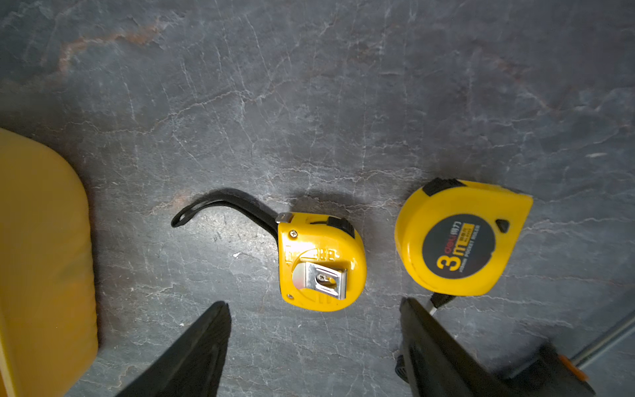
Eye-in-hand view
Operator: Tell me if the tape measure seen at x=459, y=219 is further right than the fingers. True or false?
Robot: true
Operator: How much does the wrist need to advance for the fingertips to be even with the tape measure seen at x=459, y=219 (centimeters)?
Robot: About 3.2 centimeters.
